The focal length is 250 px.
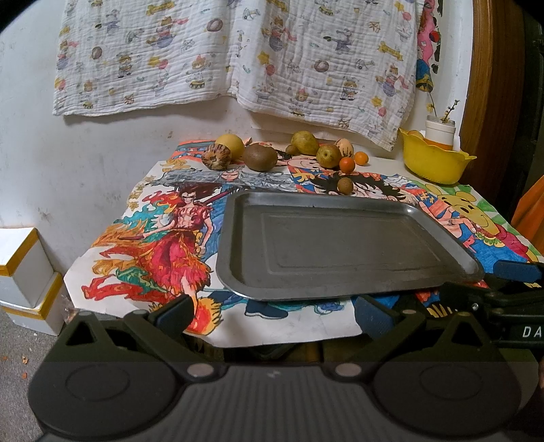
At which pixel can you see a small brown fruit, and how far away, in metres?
(345,185), 0.397 metres

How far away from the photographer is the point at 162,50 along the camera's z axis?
42.3 cm

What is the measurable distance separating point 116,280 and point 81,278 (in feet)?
0.112

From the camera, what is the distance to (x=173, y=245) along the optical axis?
9.95 inches

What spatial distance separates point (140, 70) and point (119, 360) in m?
0.636

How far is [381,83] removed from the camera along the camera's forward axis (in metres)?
0.499

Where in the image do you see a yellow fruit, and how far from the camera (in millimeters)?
[231, 145], 449 millimeters

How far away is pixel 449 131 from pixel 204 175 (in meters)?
0.563

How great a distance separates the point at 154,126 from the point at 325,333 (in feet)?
1.982

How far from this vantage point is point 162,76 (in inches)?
18.09

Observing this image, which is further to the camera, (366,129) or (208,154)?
(366,129)

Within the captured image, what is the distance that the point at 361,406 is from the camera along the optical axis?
4.3 centimetres

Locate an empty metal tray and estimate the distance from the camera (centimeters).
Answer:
[340, 289], 19.5 centimeters

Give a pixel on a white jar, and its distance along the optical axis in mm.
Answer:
[440,129], 467 mm

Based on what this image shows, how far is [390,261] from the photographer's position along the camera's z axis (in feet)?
0.858

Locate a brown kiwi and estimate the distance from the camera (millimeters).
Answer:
(259,156), 433 millimeters

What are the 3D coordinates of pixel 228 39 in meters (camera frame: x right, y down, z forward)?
(-0.103, -0.438, 0.432)

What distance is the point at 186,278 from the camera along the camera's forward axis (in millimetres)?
219

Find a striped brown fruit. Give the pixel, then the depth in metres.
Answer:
(216,156), 0.420 metres

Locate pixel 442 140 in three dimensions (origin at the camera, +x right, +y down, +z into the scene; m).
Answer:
(0.406, -0.228, 0.479)

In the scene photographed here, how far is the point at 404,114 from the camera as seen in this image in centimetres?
54.2

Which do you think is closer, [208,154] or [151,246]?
[151,246]
